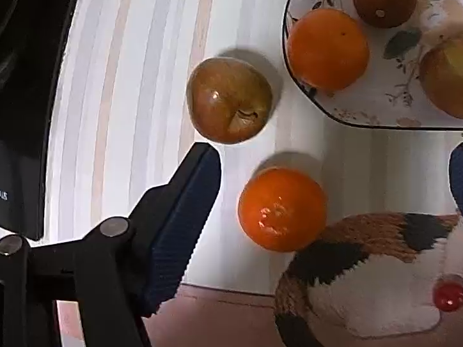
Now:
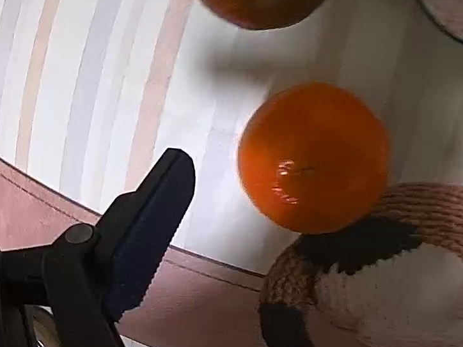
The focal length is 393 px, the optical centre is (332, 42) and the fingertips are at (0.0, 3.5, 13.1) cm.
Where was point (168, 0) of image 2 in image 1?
[179, 136]
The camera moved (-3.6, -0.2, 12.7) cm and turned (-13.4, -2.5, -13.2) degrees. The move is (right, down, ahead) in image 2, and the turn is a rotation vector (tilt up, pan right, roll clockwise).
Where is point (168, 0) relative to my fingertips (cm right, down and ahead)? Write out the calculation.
In image 1: (179, 136)
Lens distortion: too large to triangulate
Depth by eye ≈ 19.3 cm
Right of the camera ≈ -8.6 cm
Down from the camera ≈ -2.2 cm
Offset = (right, down, depth) - fingertips = (-8.6, -2.2, 19.3) - (0.0, 3.5, 13.1) = (-8.6, -5.7, 6.2) cm
Would closing now pinch that exact spot? no
